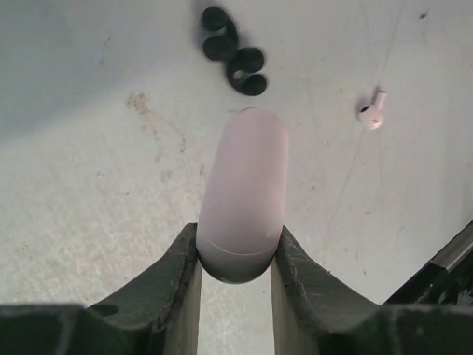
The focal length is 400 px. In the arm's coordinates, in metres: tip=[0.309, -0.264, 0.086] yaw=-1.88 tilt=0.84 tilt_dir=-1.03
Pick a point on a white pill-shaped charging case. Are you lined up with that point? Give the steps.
White pill-shaped charging case: pixel (243, 186)
Spot straight below the gripper: (153, 182)
Error right in the picture ~ -0.013 m, after correcting for the viewing angle (in raw pixels, the point is right of the landing spot)
Error up in the picture ~ 0.025 m
Picture right, in the arm's axes = (cos(yaw), sin(yaw)) = (cos(-1.88), sin(-1.88)) = (-0.304, -0.953)
Picture up, in the arm's axes = (-sin(yaw), cos(yaw)) = (0.953, -0.304)
Move = error right * picture right + error up * picture up = -0.013 * (-0.304, -0.953) + 0.025 * (0.953, -0.304) = (0.028, 0.005) m
Target = tip + move = (0.309, -0.264) + (0.028, 0.005) = (0.337, -0.259) m
Distance to move = sqrt(0.028**2 + 0.005**2) = 0.028 m
Lined up (within 0.02 m)? 0.028 >= 0.02, so no
